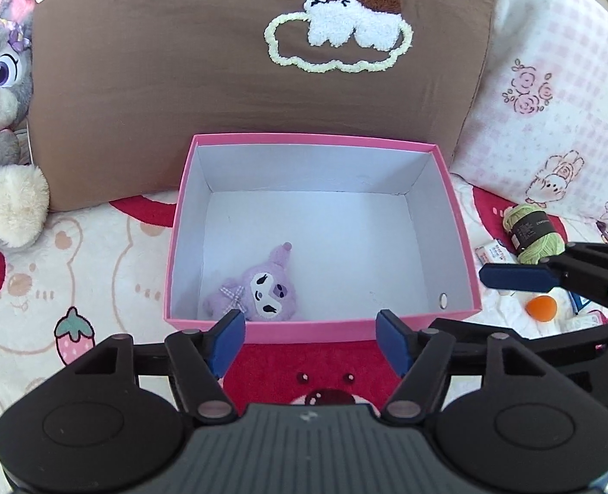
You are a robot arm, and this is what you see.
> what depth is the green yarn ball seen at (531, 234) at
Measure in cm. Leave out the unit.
38.5
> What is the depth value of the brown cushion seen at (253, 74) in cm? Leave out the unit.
30.3
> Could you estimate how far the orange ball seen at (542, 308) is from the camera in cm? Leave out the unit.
36.4
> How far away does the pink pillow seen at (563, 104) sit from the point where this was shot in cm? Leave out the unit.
30.7
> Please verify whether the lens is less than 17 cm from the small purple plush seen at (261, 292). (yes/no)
no
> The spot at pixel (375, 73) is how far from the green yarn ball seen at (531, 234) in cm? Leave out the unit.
31.7
